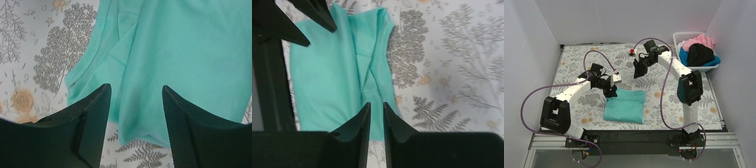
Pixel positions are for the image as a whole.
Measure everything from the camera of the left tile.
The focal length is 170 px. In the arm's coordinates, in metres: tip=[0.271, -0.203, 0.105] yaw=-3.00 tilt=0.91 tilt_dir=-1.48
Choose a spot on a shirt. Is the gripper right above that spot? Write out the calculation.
Shirt: pixel (188, 35)
Going straight down, the gripper lands at: (132, 84)
Error right in the picture ≈ 0.070 m
Error up in the picture ≈ 0.061 m
Picture right, in the arm's axes = (cos(yaw), sin(yaw)) = (cos(-3.00), sin(-3.00)) = (-0.990, -0.141)
Picture up, in the arm's axes = (-sin(yaw), cos(yaw)) = (0.141, -0.990)
Move = error right × picture right + error up × picture up = 0.070 × (-0.990, -0.141) + 0.061 × (0.141, -0.990) = (-0.061, -0.070) m
Goal = tip + move = (0.271, -0.203) + (-0.061, -0.070) = (0.210, -0.273) m
Distance to move = √((-0.061)² + (-0.070)²) = 0.093 m
Lined up (within 0.02 m)? 0.093 ≥ 0.02, so no
